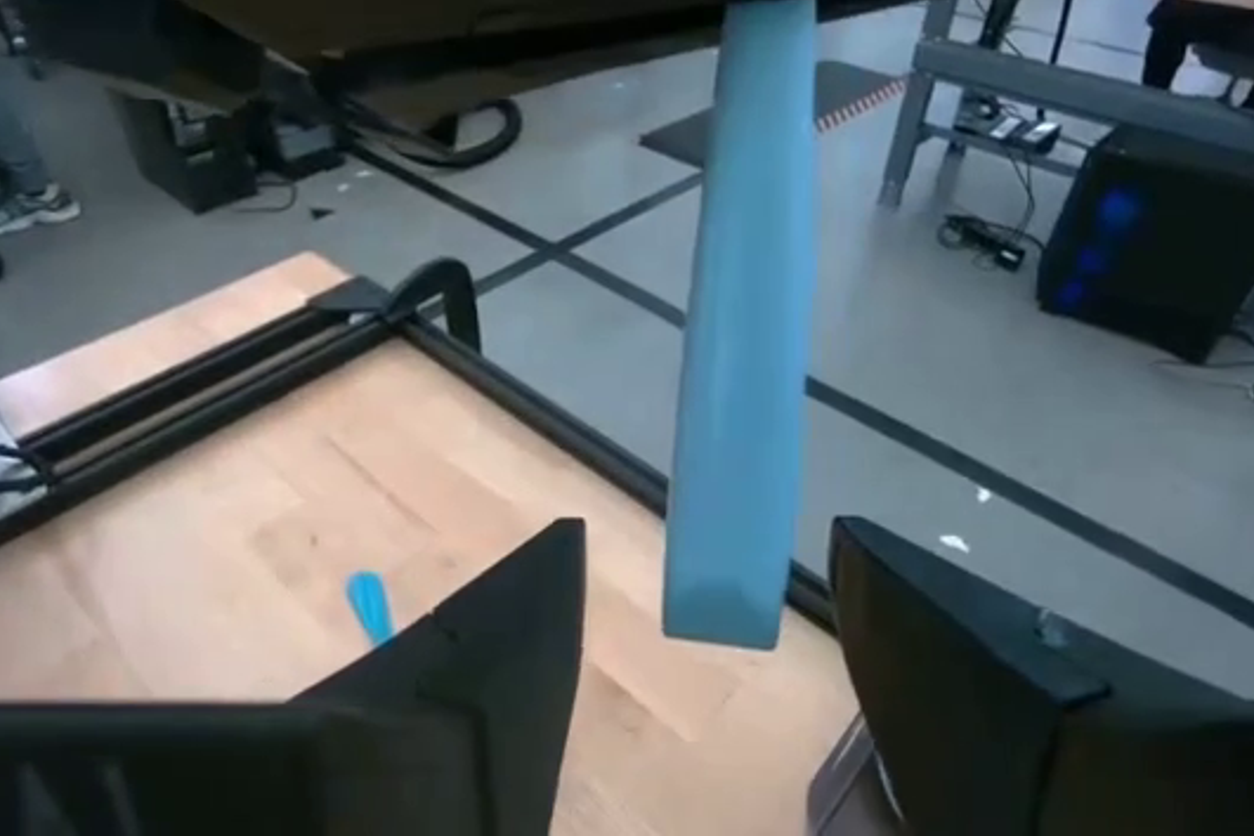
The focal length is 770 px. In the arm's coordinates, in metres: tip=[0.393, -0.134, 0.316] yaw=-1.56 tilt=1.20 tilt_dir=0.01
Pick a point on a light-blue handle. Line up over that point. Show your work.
Light-blue handle: at (735, 482)
Spot straight below the gripper: (706, 546)
Offset right in the picture ≈ 0.001 m
Offset up in the picture ≈ -0.012 m (as if seen from straight overhead; perspective puts the point's pixel above the landing spot)
Picture right, in the arm's axes = (cos(yaw), sin(yaw)) = (cos(-1.56), sin(-1.56)) = (0.011, -1.000)
Picture up, in the arm's axes = (-sin(yaw), cos(yaw)) = (1.000, 0.011)
Move = offset right * picture right + offset up * picture up = 0.001 * (0.011, -1.000) + (-0.012) * (1.000, 0.011) = (-0.012, -0.001) m
New position = tip + move = (0.393, -0.134) + (-0.012, -0.001) = (0.381, -0.135) m
Distance to move = sqrt((-0.012)^2 + (-0.001)^2) = 0.012 m
Lined up before the move (within 0.02 m)? 0.012 < 0.02, so yes
